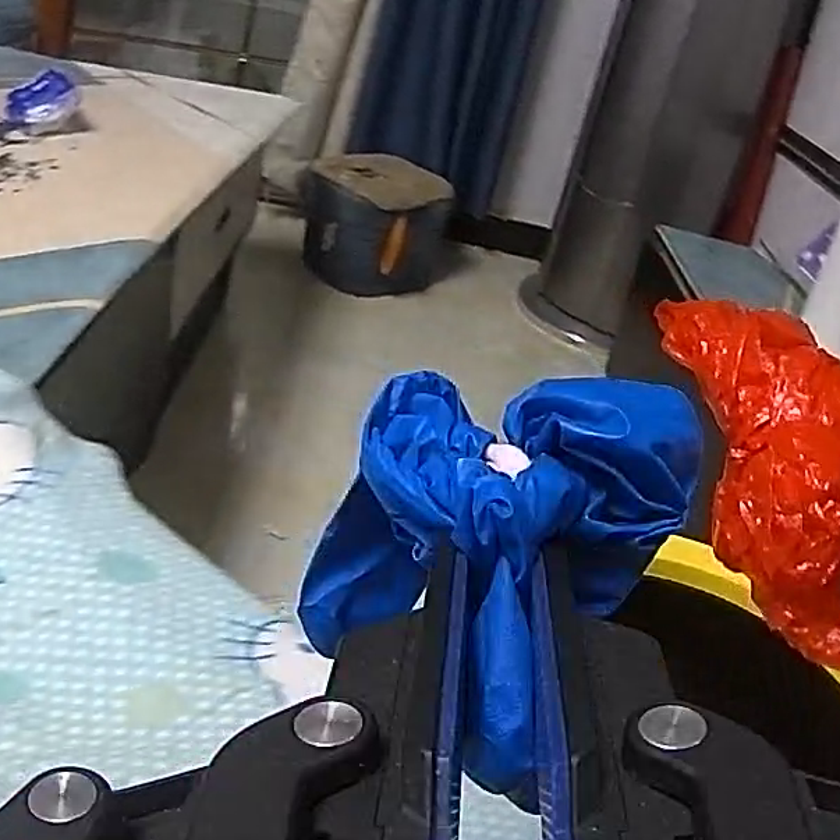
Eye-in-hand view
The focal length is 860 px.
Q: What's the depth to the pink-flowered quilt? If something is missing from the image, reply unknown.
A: unknown
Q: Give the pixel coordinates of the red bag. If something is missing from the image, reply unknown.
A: (798, 489)
